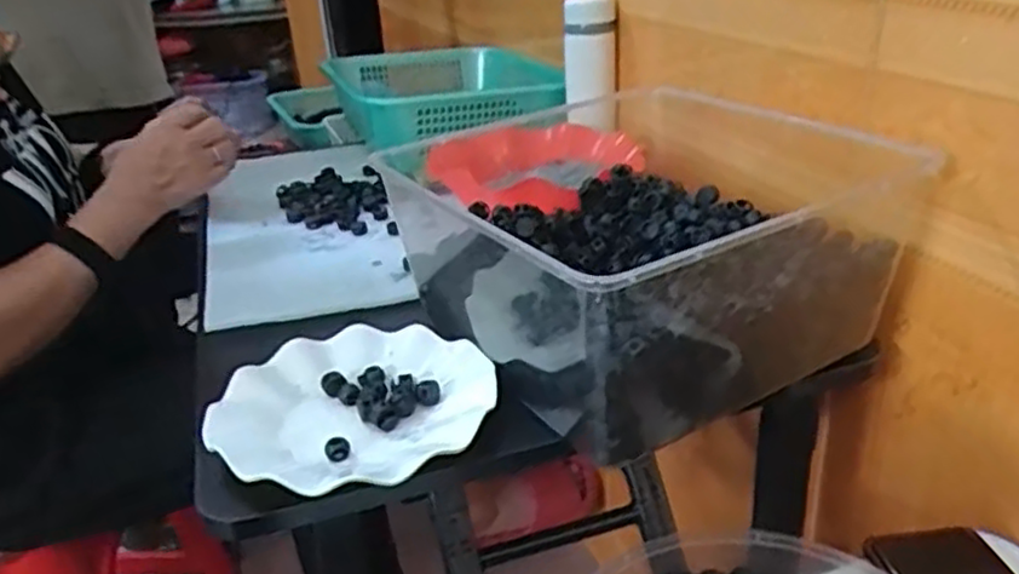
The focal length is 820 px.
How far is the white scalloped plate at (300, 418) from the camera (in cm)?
56.6
